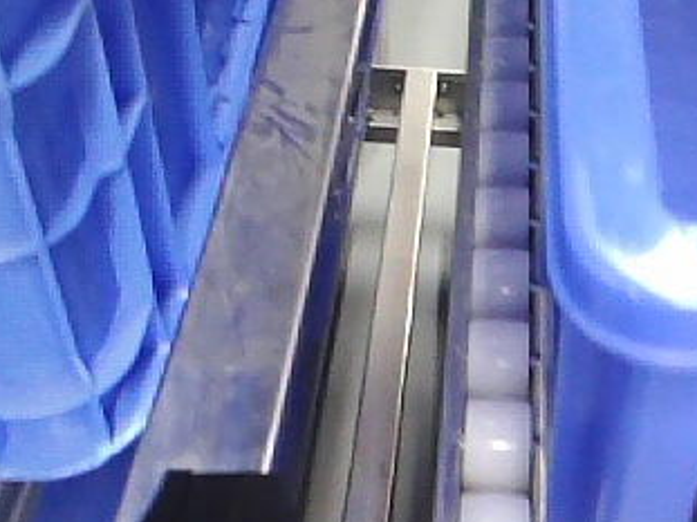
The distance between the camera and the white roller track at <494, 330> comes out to 38.3 cm.
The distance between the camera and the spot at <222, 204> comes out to 38.9 cm.
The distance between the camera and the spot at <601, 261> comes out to 17.5 cm.
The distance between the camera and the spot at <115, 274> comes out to 32.9 cm.
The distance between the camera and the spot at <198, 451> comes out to 32.0 cm.
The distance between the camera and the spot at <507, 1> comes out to 53.7 cm.
